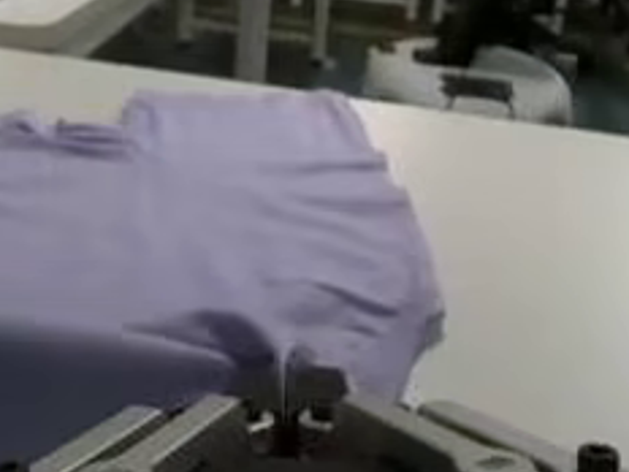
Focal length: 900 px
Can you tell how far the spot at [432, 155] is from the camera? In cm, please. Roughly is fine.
Roughly 58 cm
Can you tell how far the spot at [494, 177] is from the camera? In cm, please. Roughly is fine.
Roughly 56 cm
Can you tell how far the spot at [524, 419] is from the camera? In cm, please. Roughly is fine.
Roughly 36 cm
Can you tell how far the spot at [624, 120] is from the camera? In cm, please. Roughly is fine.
Roughly 301 cm
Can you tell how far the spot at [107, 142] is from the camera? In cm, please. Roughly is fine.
Roughly 54 cm
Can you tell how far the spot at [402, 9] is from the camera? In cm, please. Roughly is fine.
Roughly 391 cm
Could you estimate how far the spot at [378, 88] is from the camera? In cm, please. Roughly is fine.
Roughly 240 cm
